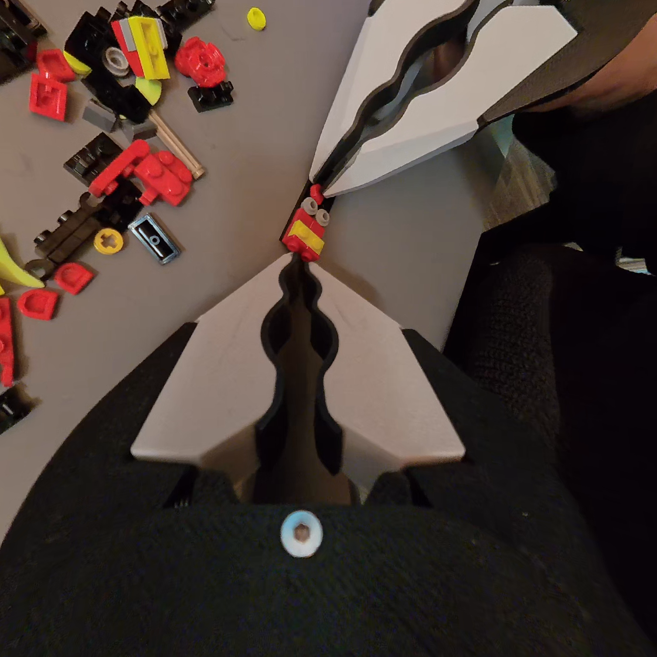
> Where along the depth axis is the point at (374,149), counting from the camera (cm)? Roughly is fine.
13 cm
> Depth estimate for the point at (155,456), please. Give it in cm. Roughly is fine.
7 cm
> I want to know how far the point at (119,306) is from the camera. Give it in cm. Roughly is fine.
11 cm
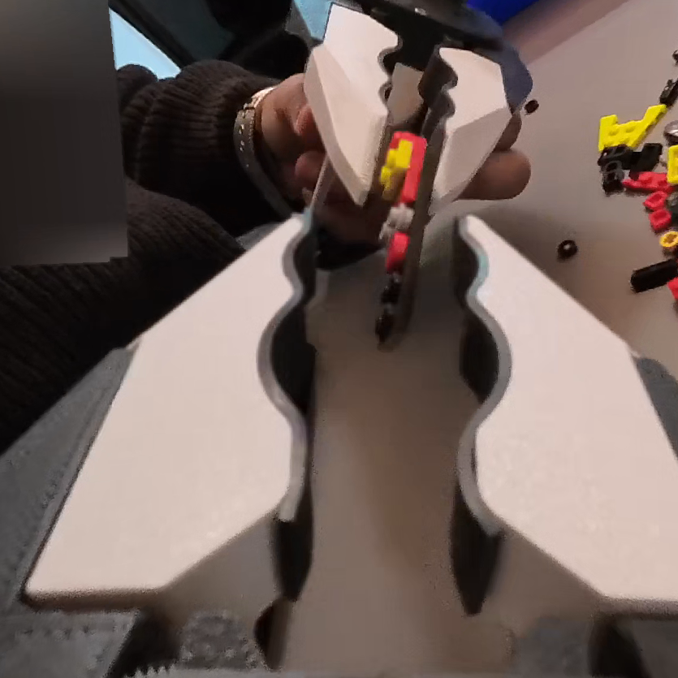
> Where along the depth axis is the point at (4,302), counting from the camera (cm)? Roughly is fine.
23 cm
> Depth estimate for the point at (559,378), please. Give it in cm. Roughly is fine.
9 cm
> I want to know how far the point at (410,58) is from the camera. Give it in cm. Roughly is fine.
24 cm
